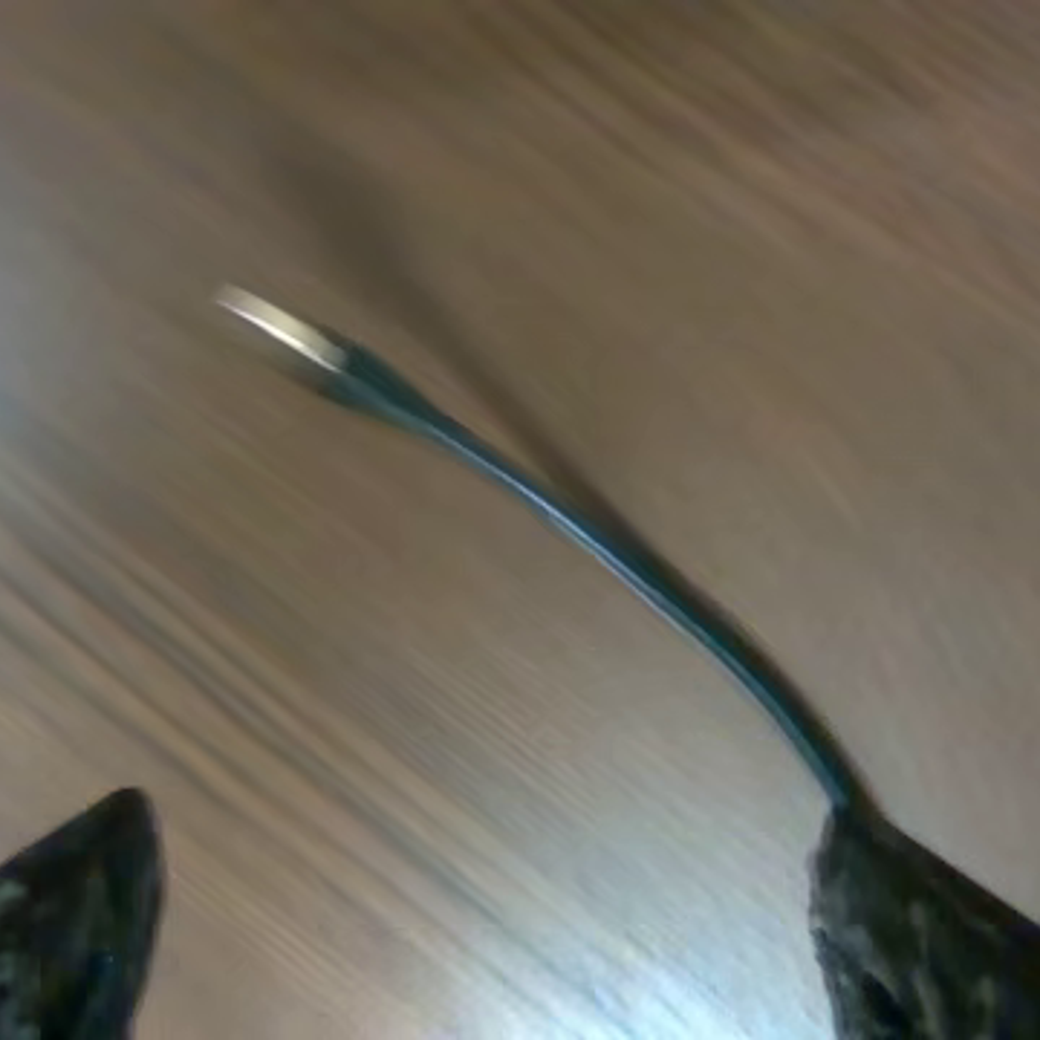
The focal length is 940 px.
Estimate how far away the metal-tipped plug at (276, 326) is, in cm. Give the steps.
Physical size: about 3.2 cm
Edge pixels: (218, 292), (342, 366)
Size in pixels = sqrt((342 - 218)^2 + (366 - 292)^2) = 144 px
Distance = focal length * physical size / size in pixels = 940 * 3.2 / 144 = 20.9 cm
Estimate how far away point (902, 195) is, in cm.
17.9
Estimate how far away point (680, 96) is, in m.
0.183
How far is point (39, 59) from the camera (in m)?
0.202
